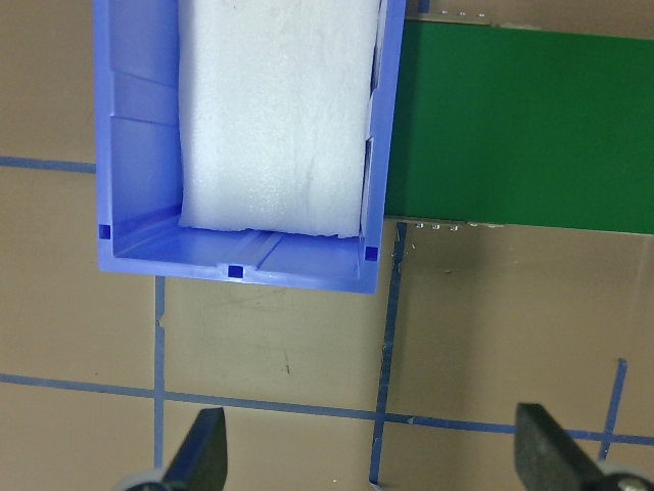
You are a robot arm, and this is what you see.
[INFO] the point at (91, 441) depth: 53.1 cm
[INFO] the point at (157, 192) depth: 39.9 cm
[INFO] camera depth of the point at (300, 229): 43.6 cm
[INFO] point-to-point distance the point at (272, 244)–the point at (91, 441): 33.4 cm
